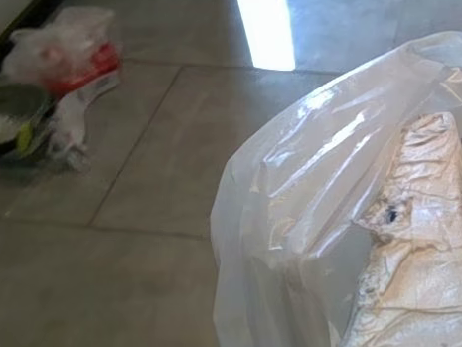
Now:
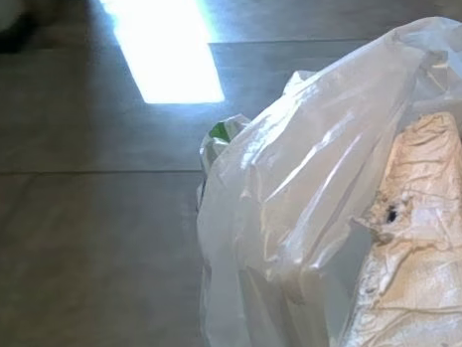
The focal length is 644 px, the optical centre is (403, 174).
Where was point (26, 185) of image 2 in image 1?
[177, 73]
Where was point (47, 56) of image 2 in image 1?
out of view
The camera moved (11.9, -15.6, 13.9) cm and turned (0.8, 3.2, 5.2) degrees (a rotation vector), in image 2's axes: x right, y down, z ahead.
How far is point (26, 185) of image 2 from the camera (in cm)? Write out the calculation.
In image 1: (177, 73)
Lens distortion: small
Corrected for the turn = (177, 73) rotated by (-0.8, -3.2, -5.2) degrees = (128, 103)
Parallax in x = 128 - 26 = 102 px
Pixels from centre = 128 - 403 = -275 px
Depth = (focal length * move right - pixels from centre * move ahead) / parallax = (644 * 11.9 - (-275) * 13.9) / 102 = (7663.6 - (-3822.5)) / 102 = 11486.1 / 102 = 112.6 cm
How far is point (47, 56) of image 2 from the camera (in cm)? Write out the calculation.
In image 1: out of view, so can't triangulate
Depth ~ 137.0 cm
